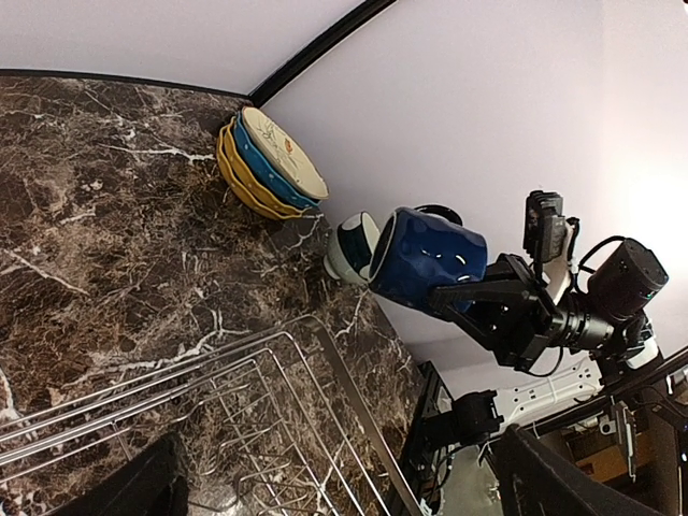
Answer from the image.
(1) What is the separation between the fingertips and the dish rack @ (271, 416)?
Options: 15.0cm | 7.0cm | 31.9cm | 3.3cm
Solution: 31.9cm
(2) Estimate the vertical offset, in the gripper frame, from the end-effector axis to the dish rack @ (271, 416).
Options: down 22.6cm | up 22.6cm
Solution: down 22.6cm
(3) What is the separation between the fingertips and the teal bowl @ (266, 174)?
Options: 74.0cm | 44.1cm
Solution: 44.1cm
